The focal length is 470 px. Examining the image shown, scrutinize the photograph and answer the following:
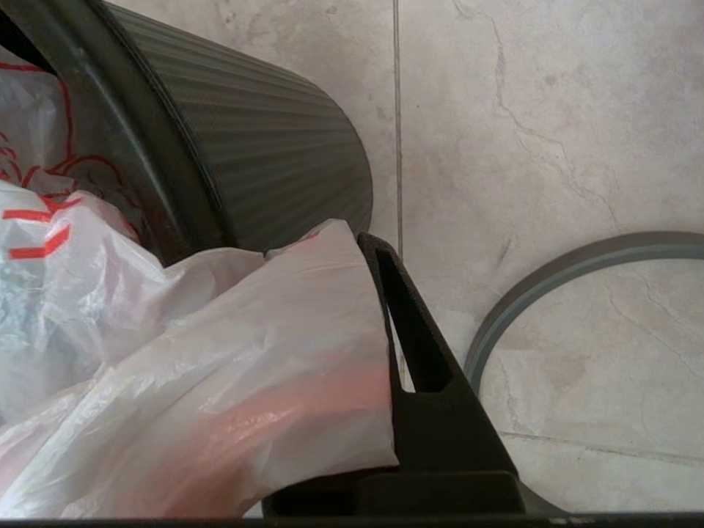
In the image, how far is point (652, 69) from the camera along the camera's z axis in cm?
27.3

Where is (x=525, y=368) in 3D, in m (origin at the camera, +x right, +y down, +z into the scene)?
(0.120, 0.073, 0.334)

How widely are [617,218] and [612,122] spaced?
0.058m

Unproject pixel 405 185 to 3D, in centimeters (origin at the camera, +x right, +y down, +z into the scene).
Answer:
(3.8, -5.6, 33.5)

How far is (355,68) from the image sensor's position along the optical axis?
31.9 centimetres

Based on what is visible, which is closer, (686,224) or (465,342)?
(686,224)

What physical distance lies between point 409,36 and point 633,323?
0.233 m

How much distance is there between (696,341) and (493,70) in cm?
21.0

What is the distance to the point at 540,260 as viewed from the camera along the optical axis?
31.8 centimetres

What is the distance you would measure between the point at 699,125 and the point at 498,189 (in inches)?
4.35

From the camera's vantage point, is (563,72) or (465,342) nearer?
(563,72)

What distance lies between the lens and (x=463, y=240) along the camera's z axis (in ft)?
1.096

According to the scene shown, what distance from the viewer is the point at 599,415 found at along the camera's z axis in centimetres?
33.1

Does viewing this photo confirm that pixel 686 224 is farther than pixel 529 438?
No

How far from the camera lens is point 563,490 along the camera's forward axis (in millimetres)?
357

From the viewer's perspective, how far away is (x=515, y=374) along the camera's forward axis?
337mm

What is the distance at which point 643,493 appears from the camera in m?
0.342

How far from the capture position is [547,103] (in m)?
0.297

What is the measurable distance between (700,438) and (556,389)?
0.304ft

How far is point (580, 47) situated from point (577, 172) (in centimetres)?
7.3

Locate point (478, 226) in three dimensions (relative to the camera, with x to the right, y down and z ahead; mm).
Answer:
(87, -26, 329)
